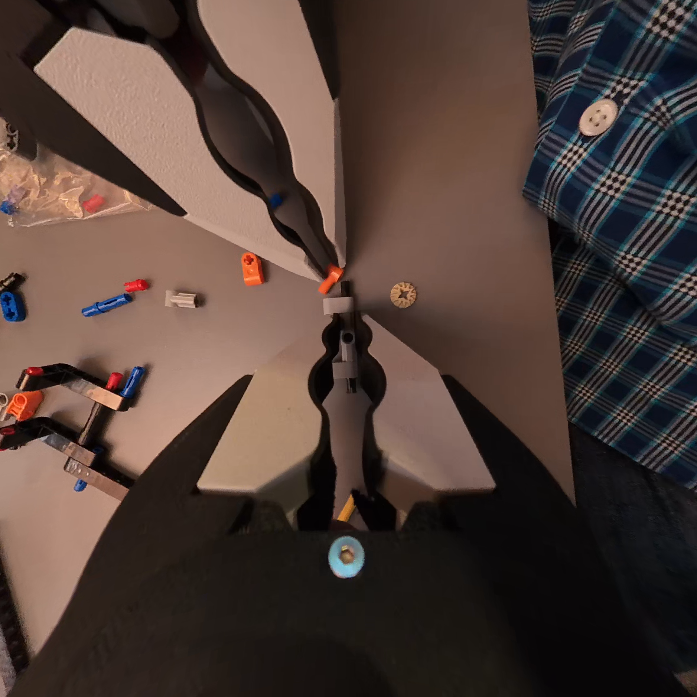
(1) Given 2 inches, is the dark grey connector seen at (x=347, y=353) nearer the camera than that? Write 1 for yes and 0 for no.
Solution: 0
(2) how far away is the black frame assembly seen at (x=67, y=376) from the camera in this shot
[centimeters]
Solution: ~14.8 centimeters.
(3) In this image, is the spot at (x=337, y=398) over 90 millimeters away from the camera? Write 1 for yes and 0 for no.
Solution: 1
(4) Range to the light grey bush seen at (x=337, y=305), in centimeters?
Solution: ~14.7 centimeters.
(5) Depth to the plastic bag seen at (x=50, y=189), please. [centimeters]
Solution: ~15.4 centimeters.
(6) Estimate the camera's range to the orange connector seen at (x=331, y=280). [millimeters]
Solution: ~147 millimeters.
